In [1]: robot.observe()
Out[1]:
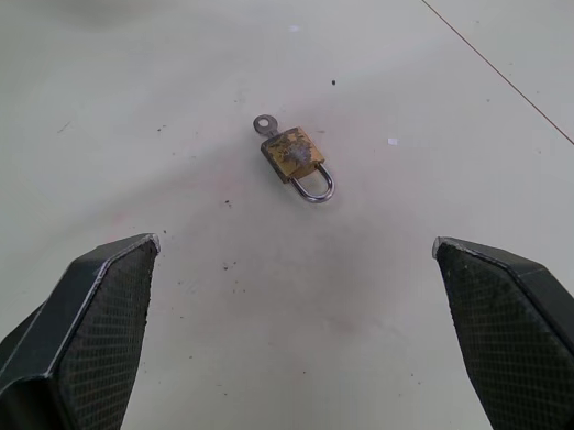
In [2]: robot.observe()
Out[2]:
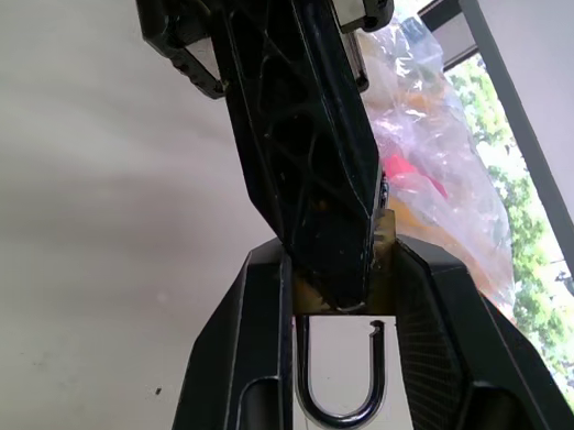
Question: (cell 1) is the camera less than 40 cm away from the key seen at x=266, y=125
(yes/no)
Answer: Yes.

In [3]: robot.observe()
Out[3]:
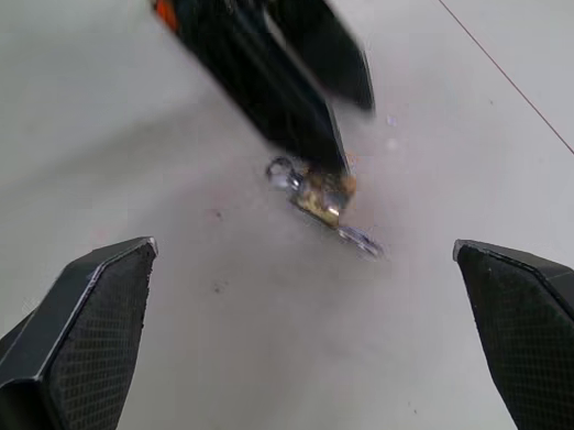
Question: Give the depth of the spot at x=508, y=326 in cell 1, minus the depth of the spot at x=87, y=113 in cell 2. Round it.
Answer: -17 cm.

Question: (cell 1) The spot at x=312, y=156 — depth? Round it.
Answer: 21 cm.

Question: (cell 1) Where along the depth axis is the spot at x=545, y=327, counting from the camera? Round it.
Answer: 7 cm.

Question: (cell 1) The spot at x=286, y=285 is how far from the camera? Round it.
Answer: 18 cm.

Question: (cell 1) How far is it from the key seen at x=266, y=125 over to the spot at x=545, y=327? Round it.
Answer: 18 cm.

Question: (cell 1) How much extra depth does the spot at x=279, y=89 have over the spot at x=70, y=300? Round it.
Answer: 18 cm.

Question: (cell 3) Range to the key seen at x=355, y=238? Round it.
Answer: 20 cm.

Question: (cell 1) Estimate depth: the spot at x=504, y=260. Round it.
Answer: 8 cm.

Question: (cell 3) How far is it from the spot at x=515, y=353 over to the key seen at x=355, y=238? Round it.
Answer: 12 cm.

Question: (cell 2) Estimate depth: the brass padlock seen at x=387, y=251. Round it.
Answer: 9 cm.

